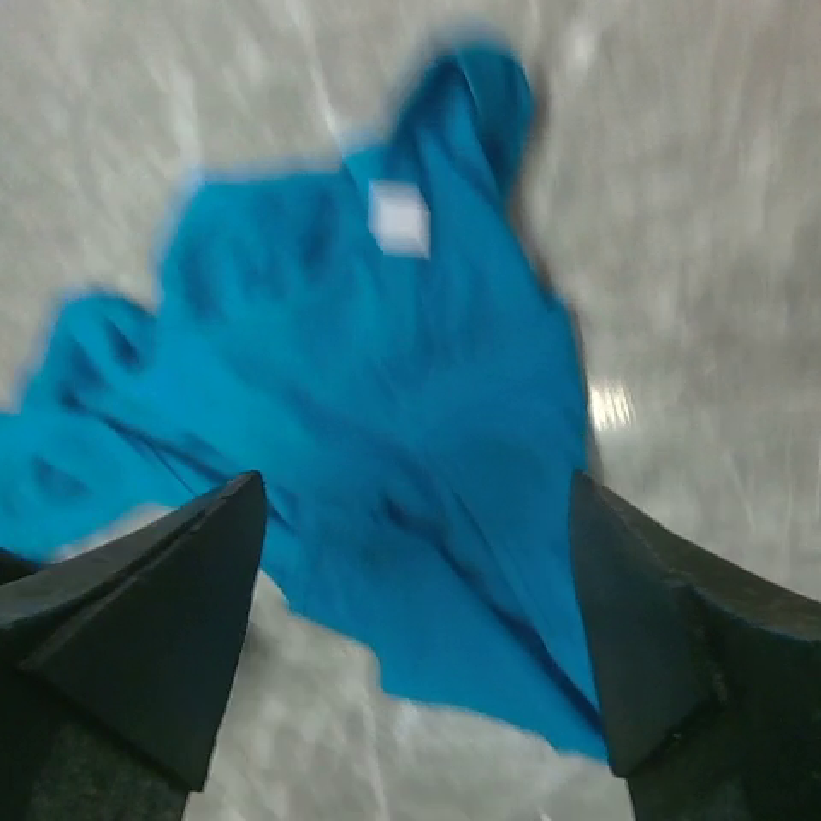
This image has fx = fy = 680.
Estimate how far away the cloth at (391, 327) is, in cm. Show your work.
Physical span ≈ 30.7 cm
Edge pixels: (288, 601), (498, 44)
Apparent span = √((498 − 288)² + (601 − 44)²) = 595 px
Depth = focal length × physical span / apparent span = 680 × 30.7 / 595 = 35.1 cm
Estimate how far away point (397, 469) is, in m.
0.347
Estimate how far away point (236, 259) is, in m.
0.380
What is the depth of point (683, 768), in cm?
7.8
